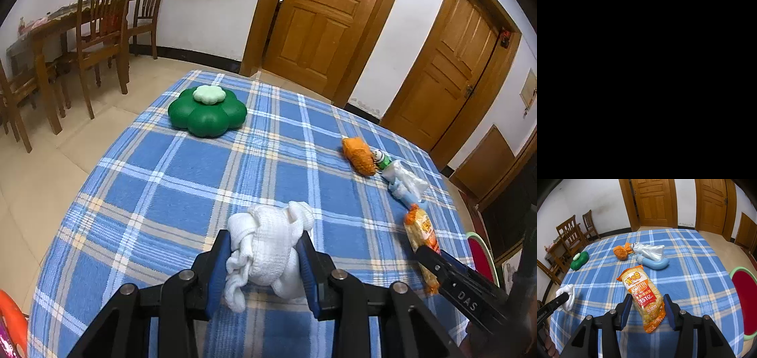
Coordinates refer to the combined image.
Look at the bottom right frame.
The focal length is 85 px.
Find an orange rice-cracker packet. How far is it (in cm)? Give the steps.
Position in the image: (643, 293)
Endpoints: (633, 303), (658, 290)
Apparent size = sqrt((658 - 633)**2 + (303 - 290)**2) = 28 px
True size ~ 3.9 cm
Distance from the camera = focal length * true size / apparent size = 85 * 3.9 / 28 = 11.8 cm
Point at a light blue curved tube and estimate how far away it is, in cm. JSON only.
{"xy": [655, 263], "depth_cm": 16.6}
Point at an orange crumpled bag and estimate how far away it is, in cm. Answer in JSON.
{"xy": [620, 252], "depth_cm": 19.8}
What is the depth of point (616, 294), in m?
0.153
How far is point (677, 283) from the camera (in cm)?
14.5
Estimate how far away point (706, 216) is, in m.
1.122
